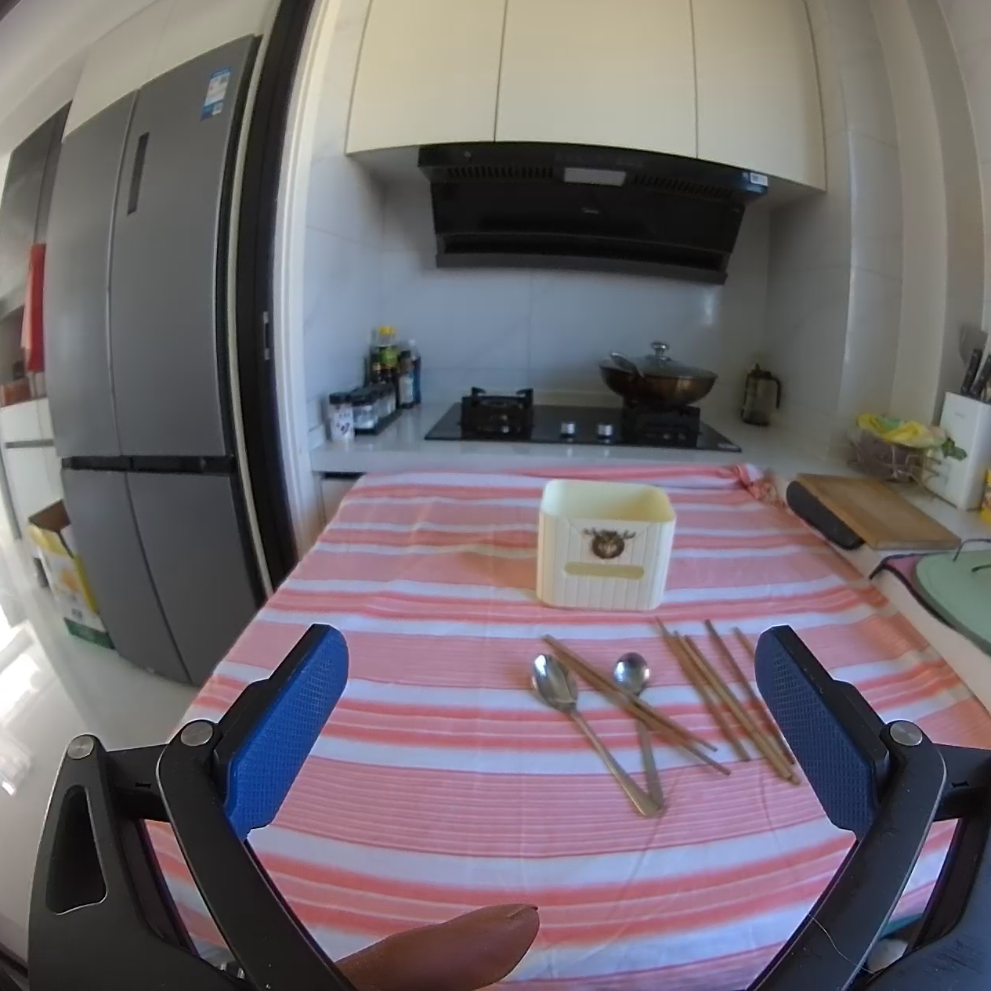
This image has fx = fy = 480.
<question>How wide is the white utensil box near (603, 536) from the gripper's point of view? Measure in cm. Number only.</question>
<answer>15.7</answer>
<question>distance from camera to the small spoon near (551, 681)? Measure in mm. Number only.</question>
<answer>439</answer>
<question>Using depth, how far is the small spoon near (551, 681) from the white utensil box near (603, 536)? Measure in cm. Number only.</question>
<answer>18.1</answer>
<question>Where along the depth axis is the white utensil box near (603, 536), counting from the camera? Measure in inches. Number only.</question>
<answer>21.6</answer>
